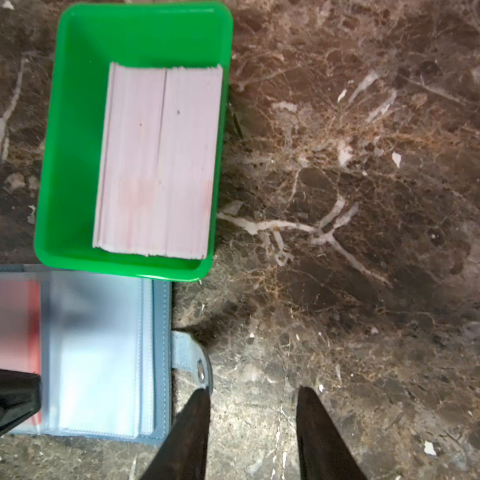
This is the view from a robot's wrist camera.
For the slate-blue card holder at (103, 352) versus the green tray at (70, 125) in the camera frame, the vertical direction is down.
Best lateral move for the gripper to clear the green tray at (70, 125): right.
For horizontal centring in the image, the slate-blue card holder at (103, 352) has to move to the right.
